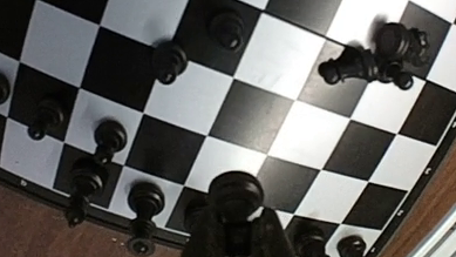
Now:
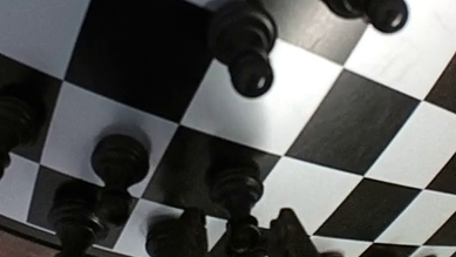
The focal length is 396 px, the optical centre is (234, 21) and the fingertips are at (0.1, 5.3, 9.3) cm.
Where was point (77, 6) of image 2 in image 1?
[87, 47]
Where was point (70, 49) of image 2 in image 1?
[83, 71]
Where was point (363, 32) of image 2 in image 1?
[242, 56]
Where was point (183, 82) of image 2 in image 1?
[143, 88]
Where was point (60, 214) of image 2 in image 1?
[75, 173]
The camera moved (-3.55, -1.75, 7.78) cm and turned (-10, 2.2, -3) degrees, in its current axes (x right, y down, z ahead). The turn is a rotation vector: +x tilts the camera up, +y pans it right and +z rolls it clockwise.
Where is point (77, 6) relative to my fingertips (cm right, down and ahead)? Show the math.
Match in image 1: (87, 47)
Lens distortion: small
Without the rotation = (87, 47) rotated by (10, -2.2, 3) degrees = (69, -31)
Disparity in y = -31 - 6 = -37 px
Pixels from centre = -31 - 21 = -52 px
Depth = (focal length * move down - pixels from centre * move ahead) / disparity = (396 * (-1.75) - (-52) * 7.78) / (-37) = (-693 - (-404.56)) / (-37) = -288.44 / (-37) = 7.8 cm
Right of the camera = (x - centre x) * depth / focal length = (77 - 234) * 7.8 / 396 = -3.1 cm
Down from the camera = (y - centre y) * depth / focal length = (6 - 21) * 7.8 / 396 = -0.3 cm
From the fingertips = (right, down, depth) - fingertips = (-3.1, -0.3, 7.8) - (0.1, 5.3, 9.3) = (-3.2, -5.6, -1.5) cm
Between the fingers? no
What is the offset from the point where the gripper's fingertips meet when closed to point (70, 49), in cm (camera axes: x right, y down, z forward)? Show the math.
Match in image 1: (83, 71)
Lens distortion: noticeable, but triangulation still works here
Without the rotation = (83, 71) rotated by (10, -2.2, 3) degrees = (65, -7)
Disparity in y = -7 - 49 = -56 px
Pixels from centre = -7 - 21 = -28 px
Depth = (focal length * move down - pixels from centre * move ahead) / disparity = (396 * (-1.75) - (-28) * 7.78) / (-56) = (-693 - (-217.84)) / (-56) = -475.16 / (-56) = 8.5 cm
Right of the camera ~ -3.7 cm
Down from the camera ~ 0.6 cm
From the fingertips = (right, down, depth) - fingertips = (-3.7, 0.6, 8.5) - (0.1, 5.3, 9.3) = (-3.8, -4.7, -0.8) cm
Between the fingers? no
